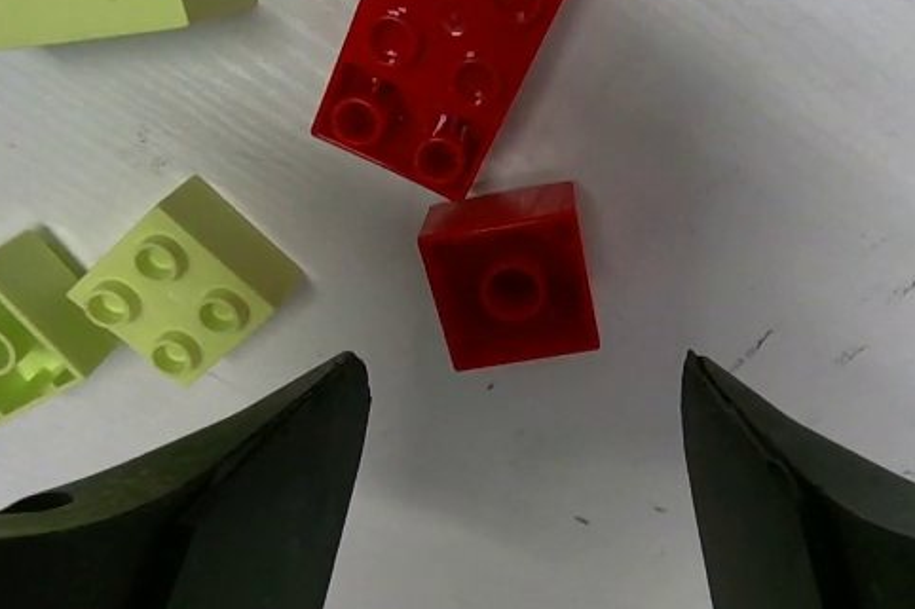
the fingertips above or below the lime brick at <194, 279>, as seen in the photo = Below.
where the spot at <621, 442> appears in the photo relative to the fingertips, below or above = Below.
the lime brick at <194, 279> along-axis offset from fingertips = 1.6 centimetres.
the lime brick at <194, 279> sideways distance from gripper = Left: 6.8 centimetres.
